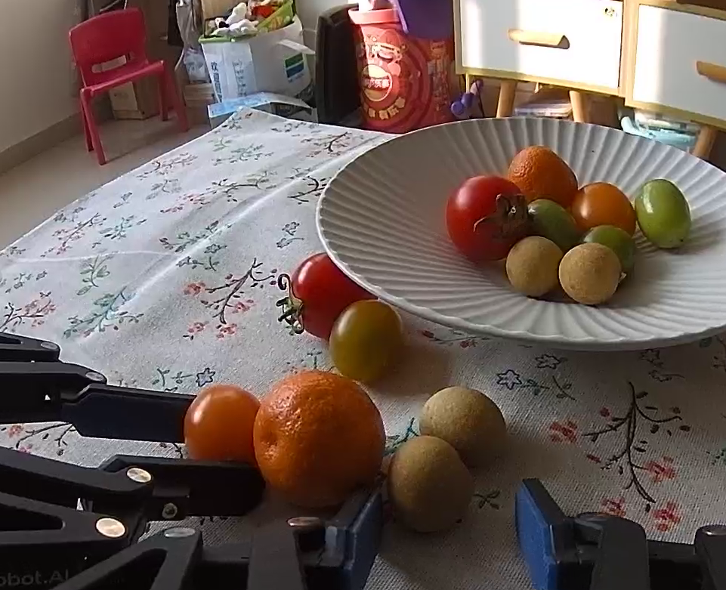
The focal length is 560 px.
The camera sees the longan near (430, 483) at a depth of 14.0 cm.
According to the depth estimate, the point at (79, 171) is 167.0 cm from the camera.
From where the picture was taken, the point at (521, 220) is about 22.6 cm away.
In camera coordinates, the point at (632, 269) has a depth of 22.7 cm.
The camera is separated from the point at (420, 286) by 20.4 cm.
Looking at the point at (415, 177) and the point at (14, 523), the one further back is the point at (415, 177).
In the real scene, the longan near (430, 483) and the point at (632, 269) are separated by 14.7 cm, point to point.
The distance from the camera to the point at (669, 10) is 80.2 cm.
